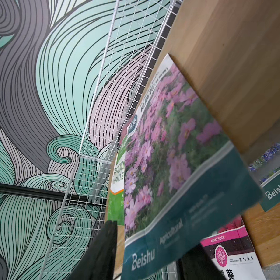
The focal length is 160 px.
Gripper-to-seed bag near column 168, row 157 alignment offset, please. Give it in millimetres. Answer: right by 17 millimetres; up by 29 millimetres
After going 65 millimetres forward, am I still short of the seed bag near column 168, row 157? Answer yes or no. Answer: no
